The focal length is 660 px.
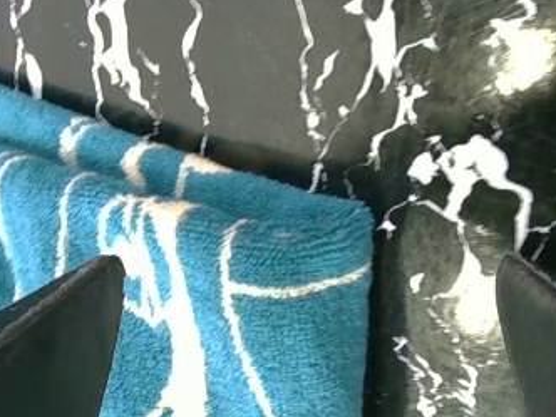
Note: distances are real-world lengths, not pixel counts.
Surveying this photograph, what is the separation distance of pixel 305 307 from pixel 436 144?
5.0cm

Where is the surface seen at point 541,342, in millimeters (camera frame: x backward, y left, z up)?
(-120, -49, -25)

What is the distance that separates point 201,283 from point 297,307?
0.027 m

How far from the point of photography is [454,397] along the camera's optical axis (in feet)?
0.561

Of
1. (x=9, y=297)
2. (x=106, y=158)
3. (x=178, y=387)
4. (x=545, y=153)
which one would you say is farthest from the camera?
(x=9, y=297)

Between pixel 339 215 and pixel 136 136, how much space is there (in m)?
0.085

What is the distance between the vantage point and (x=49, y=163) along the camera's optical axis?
222 mm

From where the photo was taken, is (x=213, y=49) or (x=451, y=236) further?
(x=213, y=49)

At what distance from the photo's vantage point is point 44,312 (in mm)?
110

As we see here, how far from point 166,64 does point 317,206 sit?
0.072 metres

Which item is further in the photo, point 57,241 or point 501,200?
point 57,241

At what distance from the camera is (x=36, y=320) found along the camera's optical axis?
107 mm

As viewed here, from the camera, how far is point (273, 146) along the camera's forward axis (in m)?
0.186

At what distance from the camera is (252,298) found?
0.531ft

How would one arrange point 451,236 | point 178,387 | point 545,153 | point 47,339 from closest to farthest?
point 47,339 < point 545,153 < point 451,236 < point 178,387

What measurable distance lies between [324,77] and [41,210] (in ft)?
0.336

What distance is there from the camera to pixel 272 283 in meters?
0.159

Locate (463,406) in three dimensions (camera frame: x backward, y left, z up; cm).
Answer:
(-17.0, -4.8, -5.1)

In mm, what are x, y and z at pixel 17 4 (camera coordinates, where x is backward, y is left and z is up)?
(-250, 98, 77)

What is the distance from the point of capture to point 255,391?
17.2cm

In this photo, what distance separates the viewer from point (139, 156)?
0.207 meters

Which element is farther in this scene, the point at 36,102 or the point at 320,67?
the point at 36,102

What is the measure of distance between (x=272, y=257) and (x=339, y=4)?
0.064 metres
